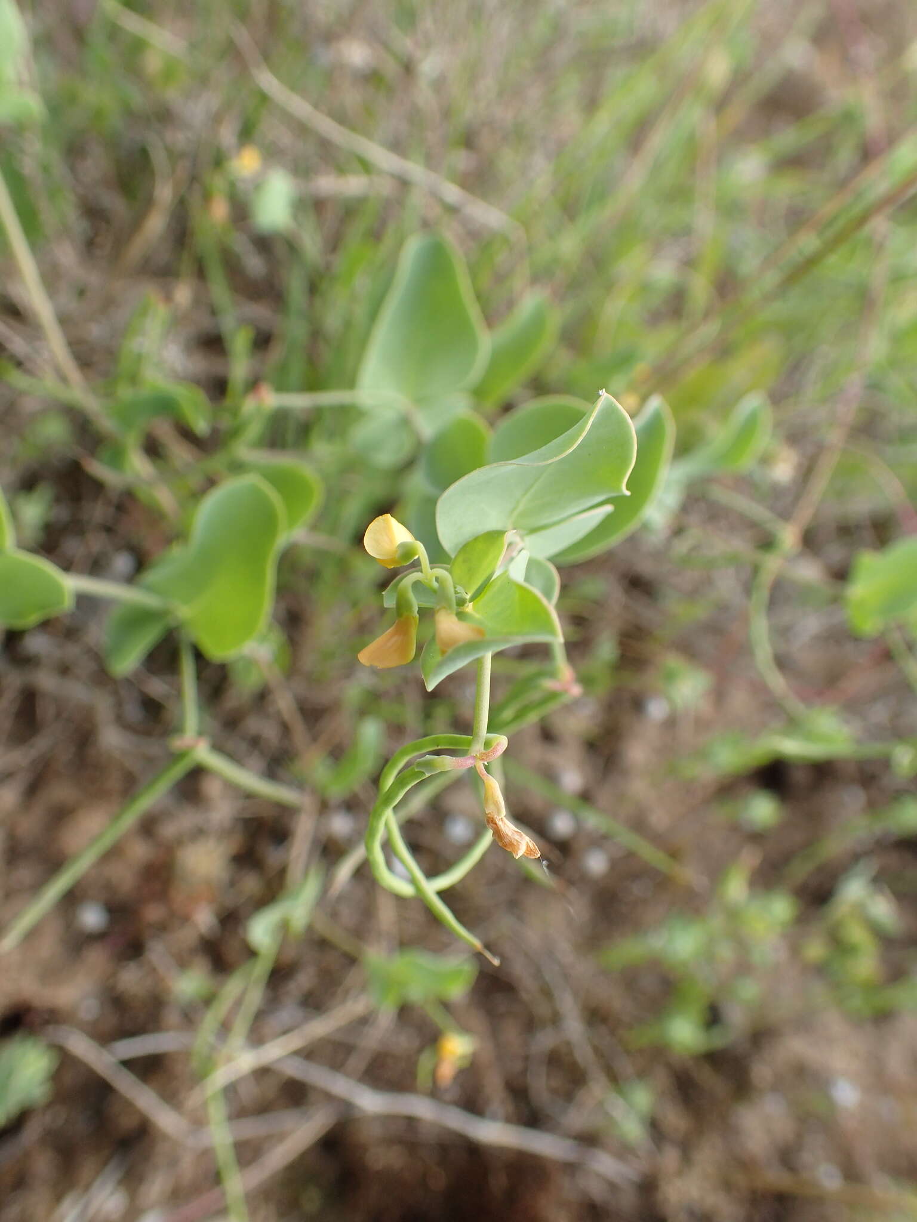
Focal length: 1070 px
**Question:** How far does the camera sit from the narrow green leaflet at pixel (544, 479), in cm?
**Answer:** around 10.3 cm

